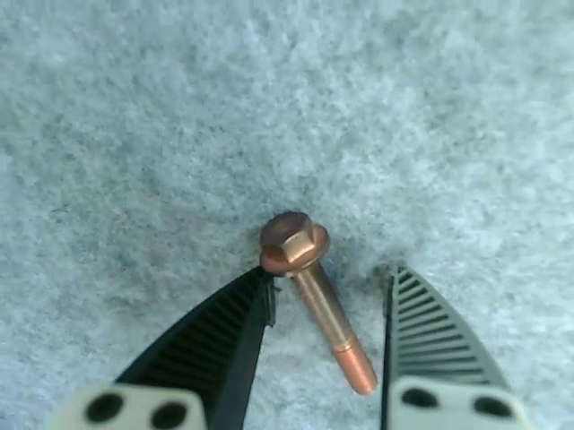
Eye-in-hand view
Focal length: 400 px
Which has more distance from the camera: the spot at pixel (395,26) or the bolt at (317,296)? It would be the bolt at (317,296).
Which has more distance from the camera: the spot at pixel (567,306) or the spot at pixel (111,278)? It would be the spot at pixel (111,278).
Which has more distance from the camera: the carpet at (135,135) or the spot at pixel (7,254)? It would be the spot at pixel (7,254).
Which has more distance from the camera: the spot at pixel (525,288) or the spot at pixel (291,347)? It would be the spot at pixel (291,347).
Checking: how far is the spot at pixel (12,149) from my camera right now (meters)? Its depth is about 0.150 m.
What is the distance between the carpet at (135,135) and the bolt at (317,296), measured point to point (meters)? I'd say 0.081 m.
